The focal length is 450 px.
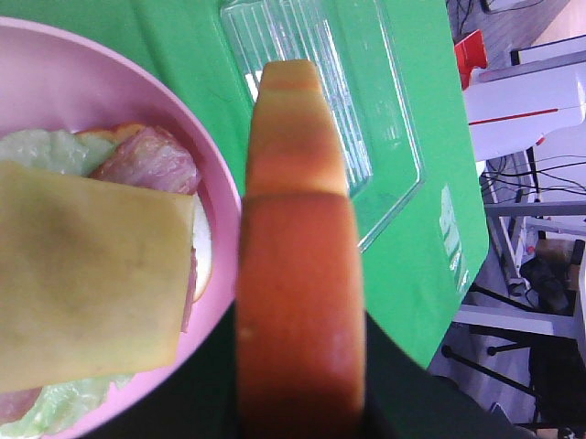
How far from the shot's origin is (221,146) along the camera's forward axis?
0.937 ft

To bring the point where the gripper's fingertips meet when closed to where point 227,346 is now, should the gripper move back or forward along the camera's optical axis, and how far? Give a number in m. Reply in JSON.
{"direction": "back", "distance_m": 0.034}

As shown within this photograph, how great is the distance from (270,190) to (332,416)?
33 millimetres

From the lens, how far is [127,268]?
7.66 inches

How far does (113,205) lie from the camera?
0.633ft

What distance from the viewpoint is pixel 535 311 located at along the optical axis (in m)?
2.17

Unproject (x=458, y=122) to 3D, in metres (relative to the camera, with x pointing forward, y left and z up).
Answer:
(0.606, -0.223, 0.103)

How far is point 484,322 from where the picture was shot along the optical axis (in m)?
1.96

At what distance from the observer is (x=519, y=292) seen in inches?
120.23

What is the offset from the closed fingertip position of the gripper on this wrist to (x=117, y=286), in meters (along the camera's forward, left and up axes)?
(0.070, 0.073, -0.005)

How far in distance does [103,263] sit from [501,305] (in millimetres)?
2863

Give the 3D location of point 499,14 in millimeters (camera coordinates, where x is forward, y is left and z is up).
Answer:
(3504, -1600, 1426)

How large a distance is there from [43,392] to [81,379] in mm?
13

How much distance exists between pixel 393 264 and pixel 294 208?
404 millimetres

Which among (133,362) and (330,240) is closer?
(330,240)

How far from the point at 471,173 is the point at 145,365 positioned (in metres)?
0.55

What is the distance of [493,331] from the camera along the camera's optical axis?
87.13 inches

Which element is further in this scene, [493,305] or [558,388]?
[493,305]

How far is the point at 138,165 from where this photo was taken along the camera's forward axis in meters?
0.21

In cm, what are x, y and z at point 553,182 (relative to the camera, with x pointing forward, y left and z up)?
(357.0, -205.3, 13.4)

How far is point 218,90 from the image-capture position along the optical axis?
0.29 meters

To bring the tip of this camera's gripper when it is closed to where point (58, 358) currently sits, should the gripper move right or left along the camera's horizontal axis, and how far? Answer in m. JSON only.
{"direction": "left", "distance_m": 0.088}

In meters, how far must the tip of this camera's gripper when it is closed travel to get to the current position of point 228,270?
0.14

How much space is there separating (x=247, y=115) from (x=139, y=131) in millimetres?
106

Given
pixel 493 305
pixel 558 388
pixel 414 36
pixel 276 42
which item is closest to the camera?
pixel 276 42

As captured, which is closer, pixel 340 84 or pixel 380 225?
pixel 380 225

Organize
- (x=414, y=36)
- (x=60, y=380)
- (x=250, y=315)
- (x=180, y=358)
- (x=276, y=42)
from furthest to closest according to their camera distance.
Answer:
(x=414, y=36) > (x=276, y=42) > (x=180, y=358) > (x=60, y=380) > (x=250, y=315)
